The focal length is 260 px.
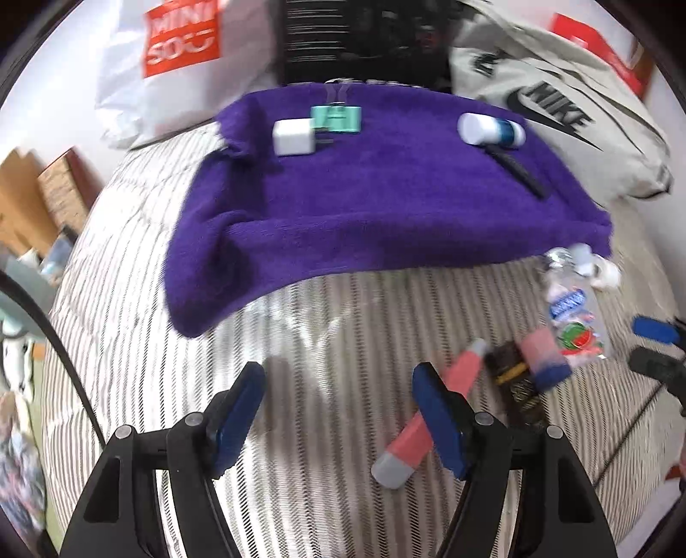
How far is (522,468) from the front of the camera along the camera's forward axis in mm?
57

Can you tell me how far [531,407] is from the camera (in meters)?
0.11

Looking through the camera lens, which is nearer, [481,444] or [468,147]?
[481,444]

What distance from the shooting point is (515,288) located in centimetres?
15.1

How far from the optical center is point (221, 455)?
0.06m

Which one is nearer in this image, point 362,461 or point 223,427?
point 223,427

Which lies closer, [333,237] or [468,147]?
[333,237]

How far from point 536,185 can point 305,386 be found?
0.27 meters

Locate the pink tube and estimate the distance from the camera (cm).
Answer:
(411, 444), 10.2 cm

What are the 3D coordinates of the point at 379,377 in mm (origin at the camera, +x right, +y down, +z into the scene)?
(20, 40, 127)

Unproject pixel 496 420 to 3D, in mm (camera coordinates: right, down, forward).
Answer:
(52, 41, 69)

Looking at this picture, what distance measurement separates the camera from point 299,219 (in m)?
0.12

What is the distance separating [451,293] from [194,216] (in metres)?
0.15

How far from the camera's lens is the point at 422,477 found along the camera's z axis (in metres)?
0.10

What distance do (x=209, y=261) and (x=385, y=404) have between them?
10.7cm

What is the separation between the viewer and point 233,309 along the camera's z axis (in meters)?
0.14

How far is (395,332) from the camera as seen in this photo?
0.449 feet

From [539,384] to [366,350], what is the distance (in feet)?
0.32
